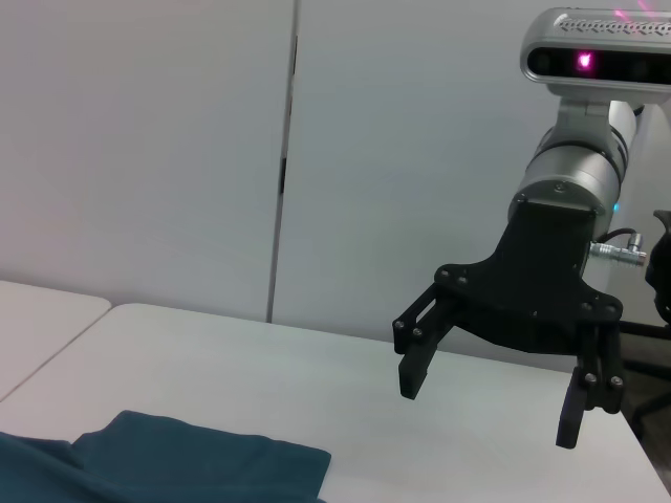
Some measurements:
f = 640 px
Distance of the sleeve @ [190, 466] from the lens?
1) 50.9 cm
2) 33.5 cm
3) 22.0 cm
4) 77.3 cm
1)
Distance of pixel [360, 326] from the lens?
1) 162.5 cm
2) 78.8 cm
2)
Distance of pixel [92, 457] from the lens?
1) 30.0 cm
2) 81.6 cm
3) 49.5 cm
3)
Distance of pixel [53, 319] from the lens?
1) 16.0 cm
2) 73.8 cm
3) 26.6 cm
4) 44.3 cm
2)
